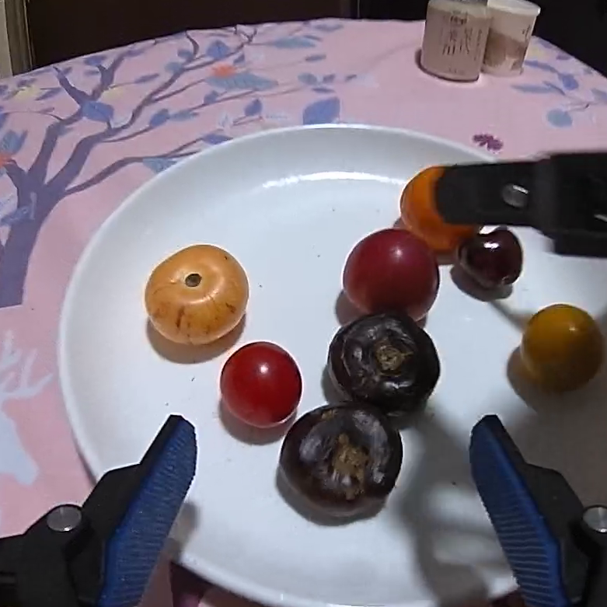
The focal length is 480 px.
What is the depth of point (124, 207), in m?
0.216
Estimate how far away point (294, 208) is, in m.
0.263
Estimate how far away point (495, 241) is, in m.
0.220
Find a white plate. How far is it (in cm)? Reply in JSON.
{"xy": [289, 200], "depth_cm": 26.5}
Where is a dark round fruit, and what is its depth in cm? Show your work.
Position in the image: (384, 361)
Edge pixels: (333, 340), (438, 379)
Apparent span = √((438 − 333)² + (379 − 340)²) = 112 px
Physical span ≈ 4.3 cm
Distance = focal length × physical span ÷ apparent span = 480 × 4.3 ÷ 112 = 18.4 cm
